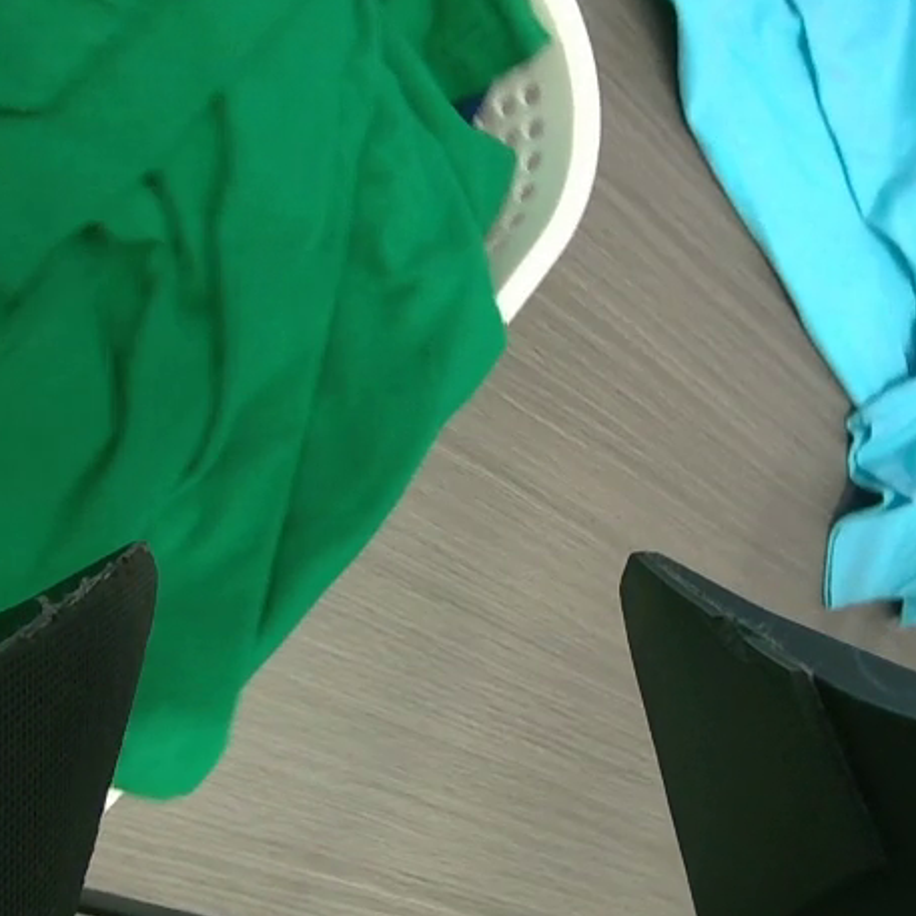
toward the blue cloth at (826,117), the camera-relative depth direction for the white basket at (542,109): farther
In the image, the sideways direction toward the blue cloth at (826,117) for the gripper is right.
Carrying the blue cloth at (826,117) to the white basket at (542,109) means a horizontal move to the left in the frame.
